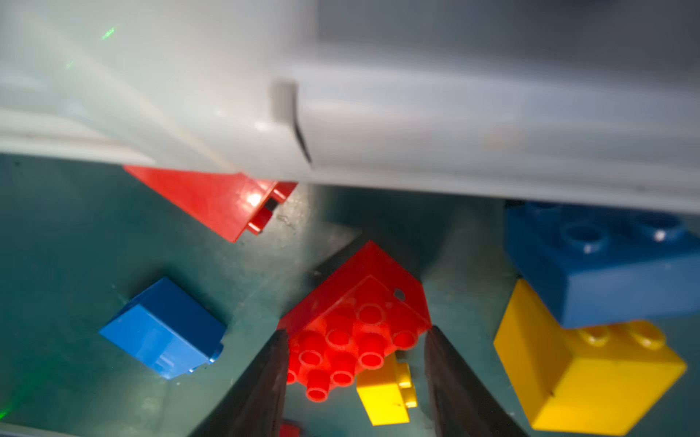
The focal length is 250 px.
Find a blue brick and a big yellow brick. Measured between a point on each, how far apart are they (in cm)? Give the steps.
Blue brick: at (164, 330), depth ≈ 10.3 cm
Big yellow brick: at (589, 378), depth ≈ 7.7 cm
Offset in the image plane ≈ 15.3 cm
Depth offset = 10.3 - 7.7 = 2.6 cm
Total distance = √(offset in the image plane² + depth offset²) = √(15.3² + 2.6²) = 15.5 cm
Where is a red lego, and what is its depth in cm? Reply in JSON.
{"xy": [363, 316], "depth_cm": 8.6}
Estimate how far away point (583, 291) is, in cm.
6.3
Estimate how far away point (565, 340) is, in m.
0.078
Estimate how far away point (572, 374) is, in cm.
7.7
